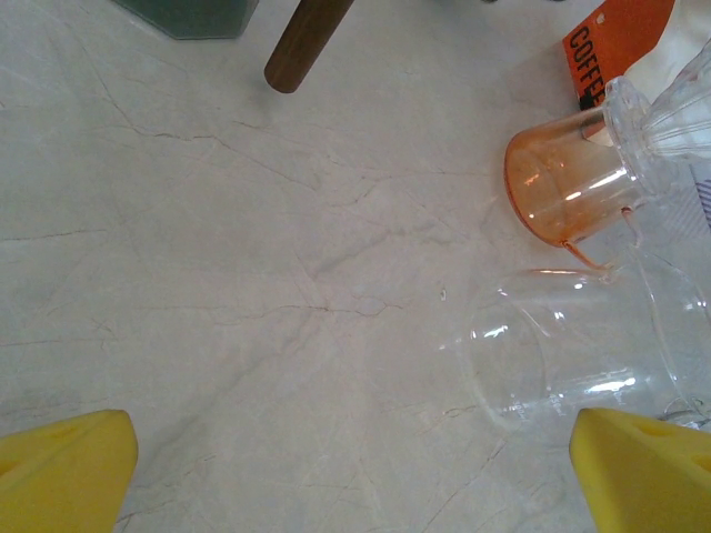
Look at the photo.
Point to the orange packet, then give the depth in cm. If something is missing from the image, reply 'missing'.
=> (x=622, y=31), 44.6 cm
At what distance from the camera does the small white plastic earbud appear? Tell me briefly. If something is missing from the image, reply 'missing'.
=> missing
